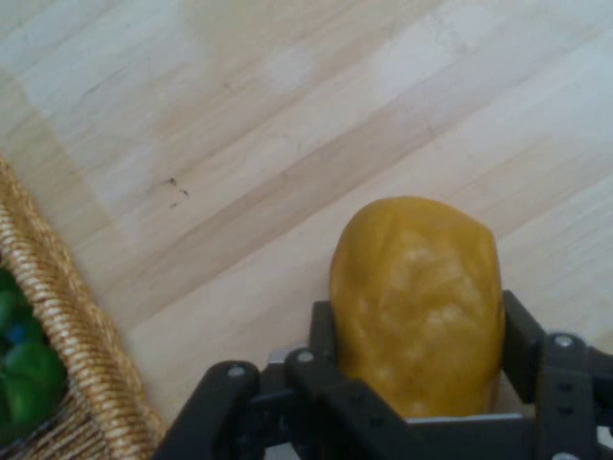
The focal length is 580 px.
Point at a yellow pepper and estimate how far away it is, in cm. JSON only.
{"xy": [416, 291], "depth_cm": 16.0}
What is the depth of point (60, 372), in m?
0.239
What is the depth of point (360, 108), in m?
0.245
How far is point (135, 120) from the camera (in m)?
0.267
